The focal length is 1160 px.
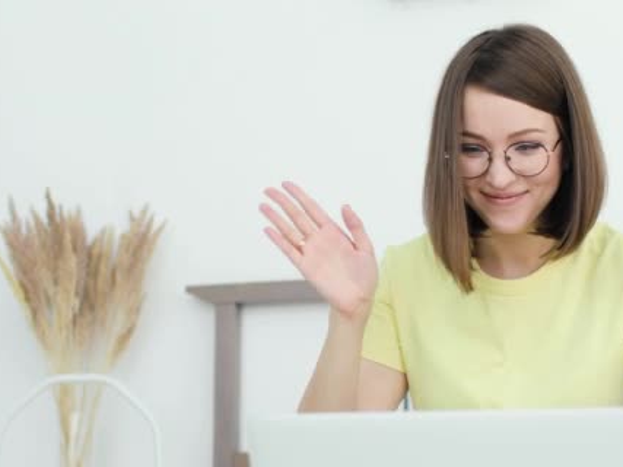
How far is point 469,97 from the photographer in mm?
1387

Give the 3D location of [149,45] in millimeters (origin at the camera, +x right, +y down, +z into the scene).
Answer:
(-347, -402, 2499)

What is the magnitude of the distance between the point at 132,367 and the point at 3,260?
15.2 inches

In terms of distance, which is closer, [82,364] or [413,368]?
[413,368]

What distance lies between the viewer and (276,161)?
2.39m

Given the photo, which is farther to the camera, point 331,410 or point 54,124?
point 54,124

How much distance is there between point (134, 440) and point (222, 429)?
0.78 ft

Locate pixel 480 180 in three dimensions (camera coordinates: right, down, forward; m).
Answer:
(0.20, -0.06, 1.39)

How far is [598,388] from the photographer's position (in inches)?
56.9

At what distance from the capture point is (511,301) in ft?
5.02

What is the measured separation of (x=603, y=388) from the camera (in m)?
1.45

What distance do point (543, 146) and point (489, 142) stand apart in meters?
0.07

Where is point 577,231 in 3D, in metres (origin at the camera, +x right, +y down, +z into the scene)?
(0.34, 0.00, 1.46)

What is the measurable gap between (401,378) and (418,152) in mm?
791

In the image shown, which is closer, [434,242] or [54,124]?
[434,242]

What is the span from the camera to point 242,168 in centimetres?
241

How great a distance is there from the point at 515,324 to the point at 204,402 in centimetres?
102

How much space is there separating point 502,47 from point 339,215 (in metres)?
0.94

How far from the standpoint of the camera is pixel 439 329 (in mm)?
1548

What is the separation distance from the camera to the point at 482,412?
0.75 meters

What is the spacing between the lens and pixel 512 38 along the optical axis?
142 centimetres
